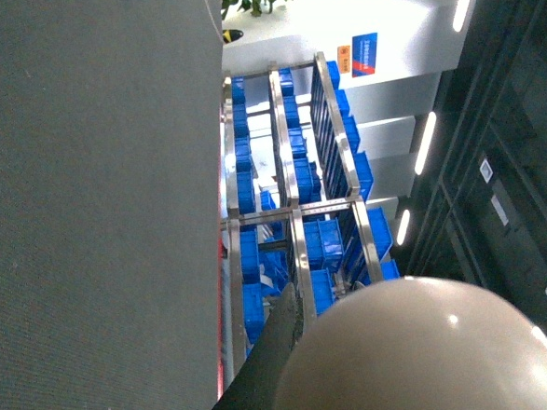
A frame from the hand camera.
(1) How far into the scene is the spot at <73, 276>, counting from the camera?
Solution: Around 32.0 centimetres.
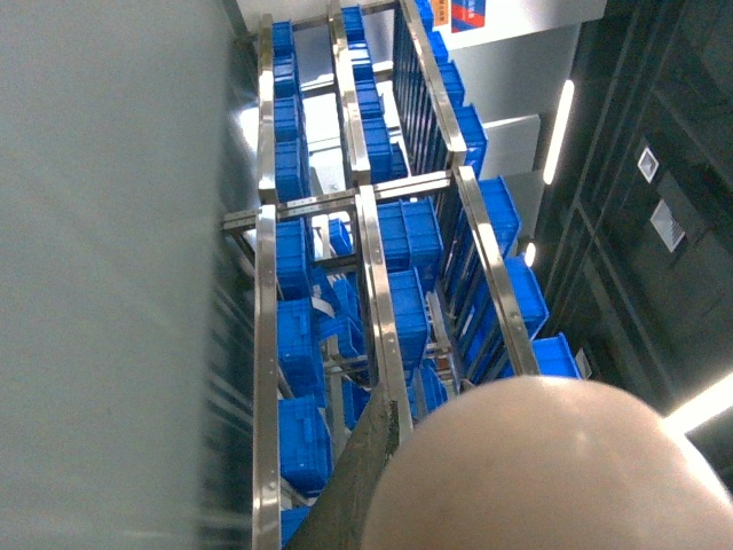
(2) How far into the scene is the rounded handle at <549, 470>, counting from the camera?
Solution: Around 7.5 centimetres.
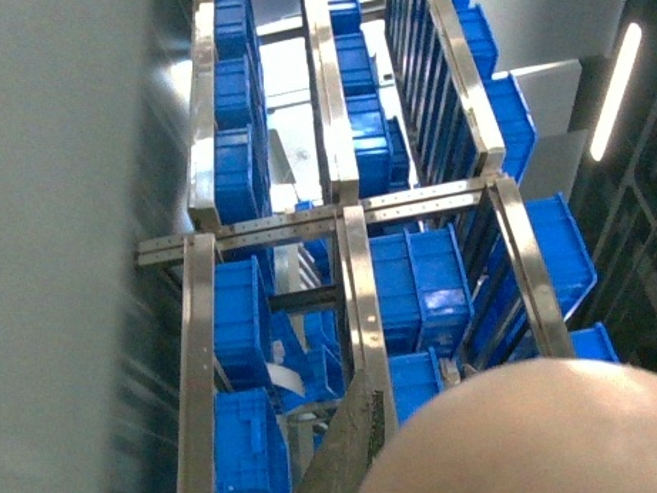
(3) How far into the scene is the spot at <553, 292>, counting from the camera?
Solution: Around 180.1 centimetres.
